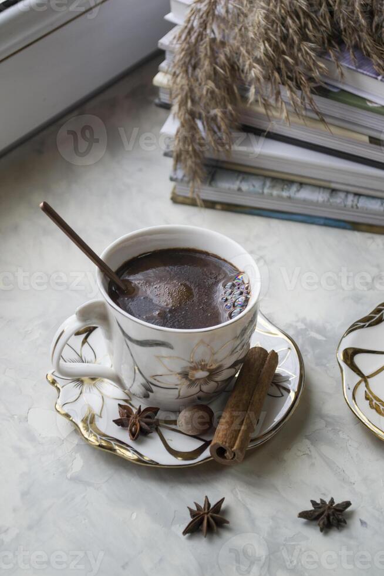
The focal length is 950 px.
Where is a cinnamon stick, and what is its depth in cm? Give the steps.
Position in the image: (243, 406)
Edges: (221, 462), (266, 351)
Size in the image = √((266 - 221)² + (462 - 351)²) = 120 px
Physical size ≈ 6.7 cm
Distance = focal length · physical size / size in the image = 950 · 6.7 / 120 = 53.0 cm
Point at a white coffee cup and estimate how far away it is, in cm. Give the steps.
Position in the image: (160, 347)
Edges: (74, 378), (257, 267)
Size in the image = √((257 - 74)² + (378 - 267)²) = 214 px
Physical size ≈ 11.7 cm
Distance = focal length · physical size / size in the image = 950 · 11.7 / 214 = 51.9 cm
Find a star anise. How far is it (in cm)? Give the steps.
Position in the image: (326, 513)
Edges: (297, 515), (350, 505)
Size in the image = √((350 - 297)² + (515 - 505)²) = 54 px
Physical size ≈ 2.9 cm
Distance = focal length · physical size / size in the image = 950 · 2.9 / 54 = 51.0 cm
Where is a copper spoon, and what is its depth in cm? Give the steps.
Position in the image: (87, 249)
Edges: (41, 203), (132, 292)
Size in the image = √((132 - 41)² + (292 - 203)²) = 127 px
Physical size ≈ 6.9 cm
Distance = focal length · physical size / size in the image = 950 · 6.9 / 127 = 51.6 cm
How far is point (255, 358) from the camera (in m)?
0.55
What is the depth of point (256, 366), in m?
0.54
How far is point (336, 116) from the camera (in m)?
0.66
